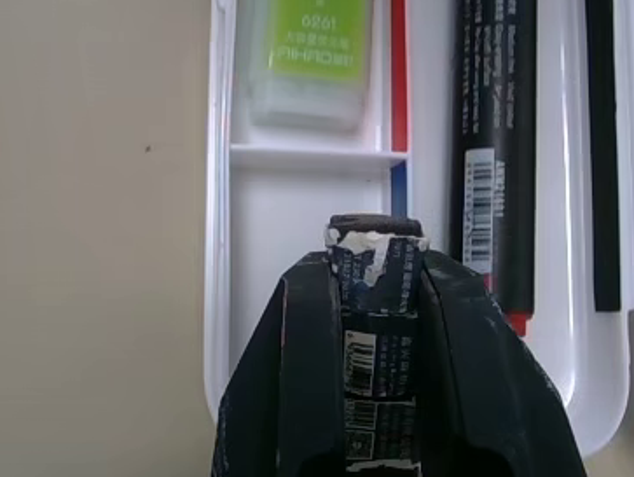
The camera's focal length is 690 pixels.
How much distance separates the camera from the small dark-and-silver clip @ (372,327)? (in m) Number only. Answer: 0.106
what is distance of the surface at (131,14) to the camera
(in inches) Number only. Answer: 5.7
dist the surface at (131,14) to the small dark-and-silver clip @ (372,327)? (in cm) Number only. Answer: 8.6
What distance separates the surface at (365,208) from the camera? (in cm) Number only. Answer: 14.7
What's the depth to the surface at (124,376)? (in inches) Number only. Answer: 5.4
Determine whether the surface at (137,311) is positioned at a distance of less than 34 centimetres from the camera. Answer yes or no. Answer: yes
